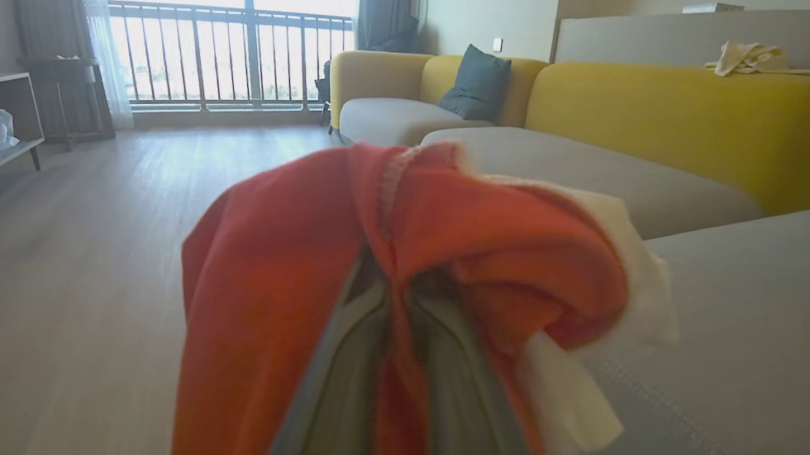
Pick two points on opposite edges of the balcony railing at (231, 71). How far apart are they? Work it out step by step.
True size ~ 78.7 cm
Endpoints: (231, 8), (231, 109)
Size in pixels = 109 - 8 = 101 px
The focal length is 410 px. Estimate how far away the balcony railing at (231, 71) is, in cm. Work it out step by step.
Depth = focal length * true size / size in pixels = 410 * 78.7 / 101 = 319.5 cm
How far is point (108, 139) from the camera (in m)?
2.657
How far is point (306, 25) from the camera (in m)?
3.421
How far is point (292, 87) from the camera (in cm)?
354.2
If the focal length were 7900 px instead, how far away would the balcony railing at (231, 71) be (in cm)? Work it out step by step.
Depth = focal length * true size / size in pixels = 7900 * 78.7 / 101 = 6155.7 cm
